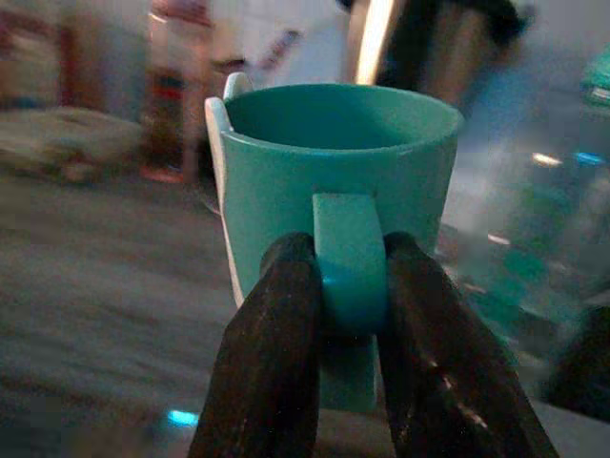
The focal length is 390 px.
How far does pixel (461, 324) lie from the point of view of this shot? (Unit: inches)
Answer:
roughly 2.4 in
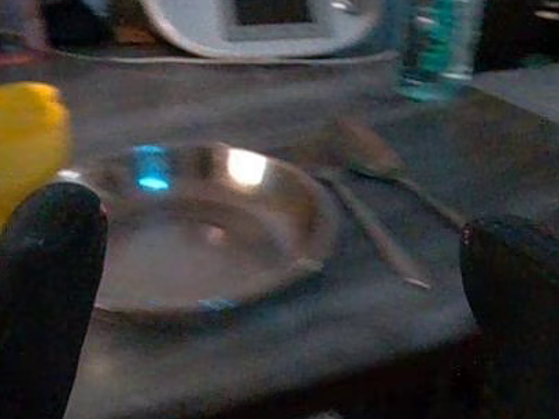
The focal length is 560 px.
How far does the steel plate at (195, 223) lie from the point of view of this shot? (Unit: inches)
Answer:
roughly 11.7 in
